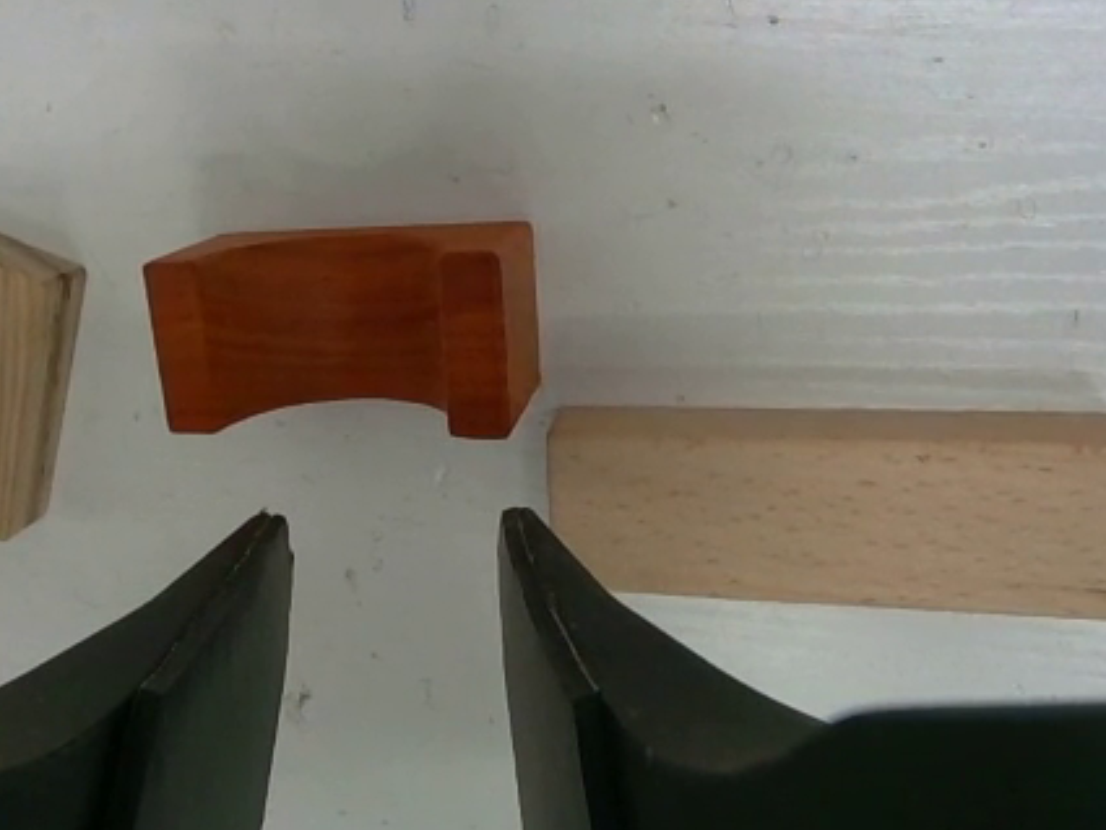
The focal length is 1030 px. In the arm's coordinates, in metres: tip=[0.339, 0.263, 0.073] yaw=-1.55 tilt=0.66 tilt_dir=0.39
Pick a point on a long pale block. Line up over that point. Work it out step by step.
Long pale block: at (977, 511)
Where the gripper would land: (470, 438)
Gap right in the image ≈ 0.084 m
Gap up in the image ≈ -0.003 m
Image right, in the arm's axes = (cos(yaw), sin(yaw)) = (cos(-1.55), sin(-1.55)) = (0.021, -1.000)
Image up, in the arm's axes = (-sin(yaw), cos(yaw)) = (1.000, 0.021)
Move = gap right × image right + gap up × image up = 0.084 × (0.021, -1.000) + (-0.003) × (1.000, 0.021) = (-0.001, -0.084) m
New position = tip + move = (0.339, 0.263) + (-0.001, -0.084) = (0.338, 0.179) m
Length of the move = √((-0.001)² + (-0.084)²) = 0.084 m
Already lined up (within 0.02 m)? 0.084 ≥ 0.02, so no
